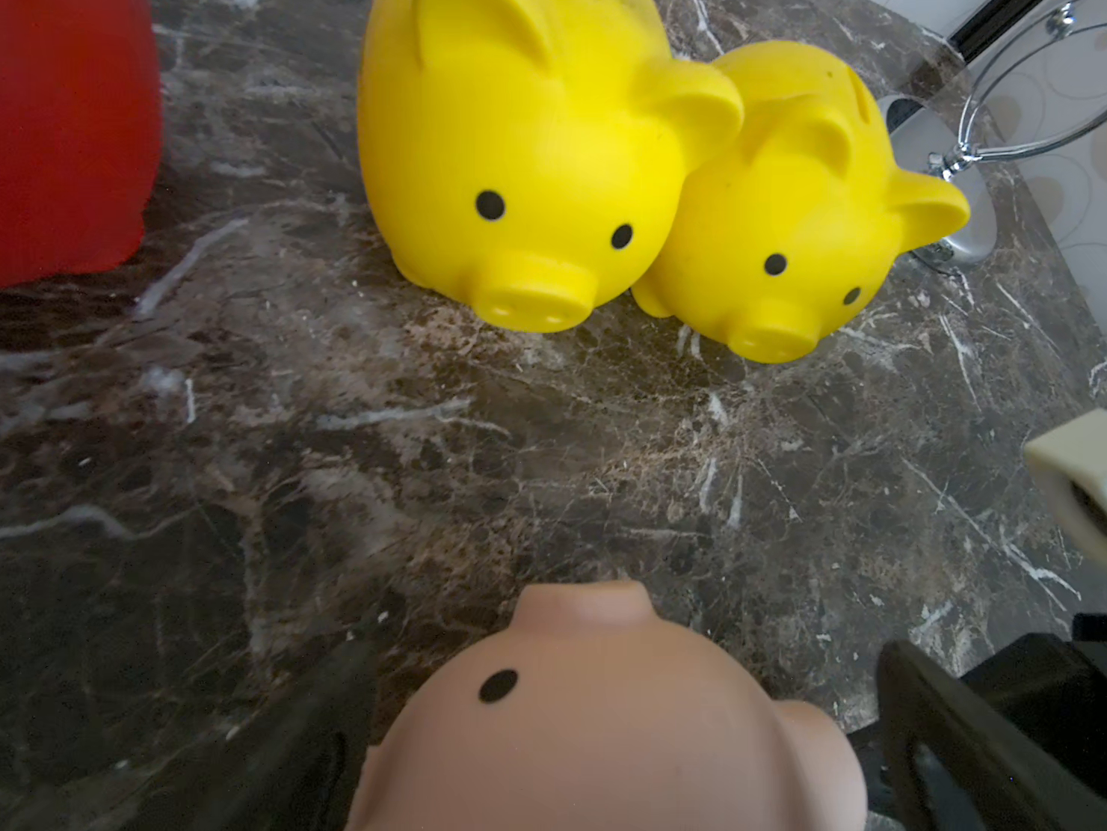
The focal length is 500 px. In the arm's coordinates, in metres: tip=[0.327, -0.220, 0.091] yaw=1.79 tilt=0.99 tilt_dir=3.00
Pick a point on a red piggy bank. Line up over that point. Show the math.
Red piggy bank: pixel (33, 48)
Spot straight below the gripper: (503, 654)
Offset right in the picture: about -0.114 m
Offset up in the picture: about 0.093 m
Picture right, in the arm's axes = (cos(yaw), sin(yaw)) = (cos(1.79), sin(1.79)) = (-0.217, 0.976)
Picture up, in the arm's axes = (-sin(yaw), cos(yaw)) = (-0.976, -0.217)
Move = offset right * picture right + offset up * picture up = -0.114 * (-0.217, 0.976) + 0.093 * (-0.976, -0.217) = (-0.066, -0.131) m
Target = tip + move = (0.327, -0.220) + (-0.066, -0.131) = (0.261, -0.351) m
Distance to move = sqrt((-0.066)^2 + (-0.131)^2) = 0.147 m
Lined up before the move (within 0.02 m)? 0.147 >= 0.02, so no
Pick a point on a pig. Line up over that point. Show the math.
Pig: pixel (541, 126)
Spot straight below the gripper: (503, 654)
Offset right in the picture: about -0.027 m (measured parallel to the ground, though from here the point appears right of the landing spot)
Offset up in the picture: about 0.108 m
Picture right, in the arm's axes = (cos(yaw), sin(yaw)) = (cos(1.79), sin(1.79)) = (-0.217, 0.976)
Picture up, in the arm's axes = (-sin(yaw), cos(yaw)) = (-0.976, -0.217)
Move = offset right * picture right + offset up * picture up = -0.027 * (-0.217, 0.976) + 0.108 * (-0.976, -0.217) = (-0.100, -0.050) m
Target = tip + move = (0.327, -0.220) + (-0.100, -0.050) = (0.227, -0.270) m
Distance to move = sqrt((-0.100)^2 + (-0.050)^2) = 0.112 m
Lined up before the move (within 0.02 m)? 0.112 >= 0.02, so no
